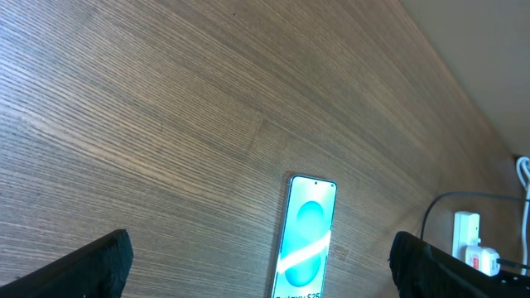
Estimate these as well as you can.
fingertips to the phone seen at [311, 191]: 212 millimeters
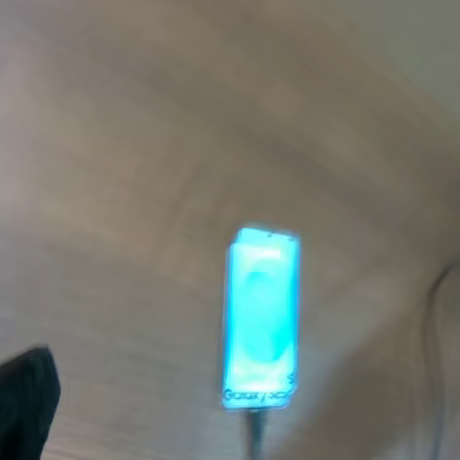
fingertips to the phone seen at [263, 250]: 335 millimeters
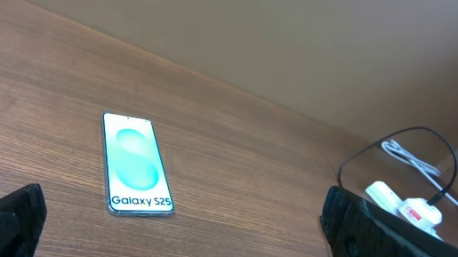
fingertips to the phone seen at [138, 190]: 225 millimeters
